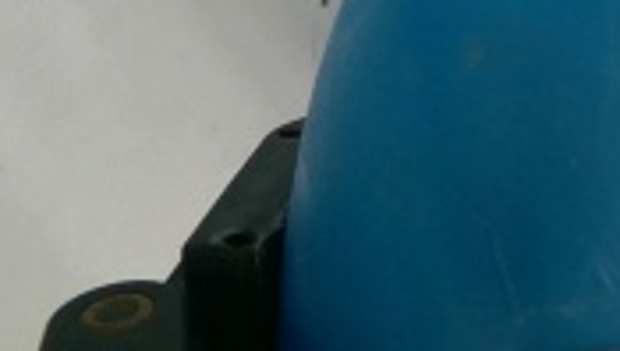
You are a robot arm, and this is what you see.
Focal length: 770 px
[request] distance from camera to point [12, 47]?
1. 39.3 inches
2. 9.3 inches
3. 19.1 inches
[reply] 2. 9.3 inches
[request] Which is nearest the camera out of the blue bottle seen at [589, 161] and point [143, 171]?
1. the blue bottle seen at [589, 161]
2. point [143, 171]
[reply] 1. the blue bottle seen at [589, 161]
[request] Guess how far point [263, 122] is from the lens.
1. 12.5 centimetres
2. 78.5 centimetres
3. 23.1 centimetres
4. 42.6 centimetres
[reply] 3. 23.1 centimetres
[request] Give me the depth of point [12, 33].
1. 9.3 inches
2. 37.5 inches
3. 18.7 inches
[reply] 1. 9.3 inches
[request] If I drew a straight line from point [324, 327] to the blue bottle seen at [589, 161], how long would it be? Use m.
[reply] 0.030 metres
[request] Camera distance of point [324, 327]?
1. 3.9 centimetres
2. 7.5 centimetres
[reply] 2. 7.5 centimetres
